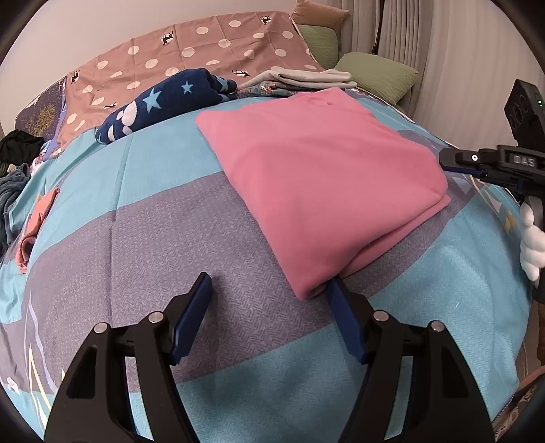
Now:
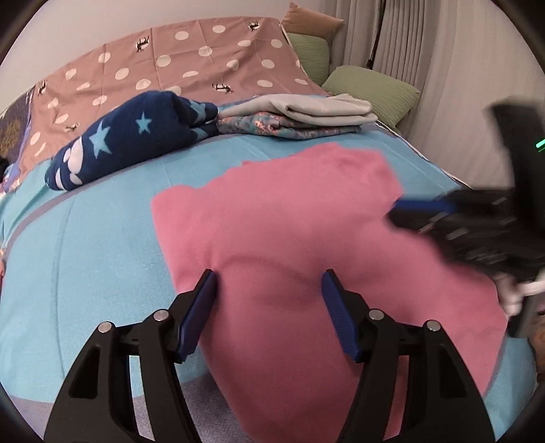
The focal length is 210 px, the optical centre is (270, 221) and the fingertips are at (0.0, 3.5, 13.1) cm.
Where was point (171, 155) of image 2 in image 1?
[205, 108]
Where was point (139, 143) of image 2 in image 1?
[183, 100]
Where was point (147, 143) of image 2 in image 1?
[189, 100]
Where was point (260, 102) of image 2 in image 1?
[264, 74]
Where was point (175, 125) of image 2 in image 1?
[209, 89]
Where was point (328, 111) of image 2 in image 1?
[312, 78]
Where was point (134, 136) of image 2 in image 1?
[180, 96]
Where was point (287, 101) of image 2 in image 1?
[281, 71]
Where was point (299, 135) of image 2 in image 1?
[290, 93]
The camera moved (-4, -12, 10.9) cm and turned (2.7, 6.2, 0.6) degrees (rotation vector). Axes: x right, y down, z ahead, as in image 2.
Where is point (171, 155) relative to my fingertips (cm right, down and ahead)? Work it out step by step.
In image 1: (205, 108)
Lens distortion: too large to triangulate
Depth: about 24.3 cm
Right of the camera: about -12.8 cm
Down from the camera: about -8.6 cm
From the fingertips = (right, down, depth) - fingertips = (-12.8, -8.6, 24.3) - (0.0, 3.5, 13.1) = (-12.8, -12.1, 11.2) cm
If I closed now, would that point be between the fingertips? no
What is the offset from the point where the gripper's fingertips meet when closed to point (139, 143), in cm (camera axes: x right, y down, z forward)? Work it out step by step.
In image 1: (183, 100)
Lens distortion: too large to triangulate
Depth: about 21.9 cm
Right of the camera: about -17.0 cm
Down from the camera: about -10.1 cm
From the fingertips = (right, down, depth) - fingertips = (-17.0, -10.1, 21.9) - (0.0, 3.5, 13.1) = (-17.0, -13.6, 8.8) cm
If I closed now, would that point be between the fingertips? no
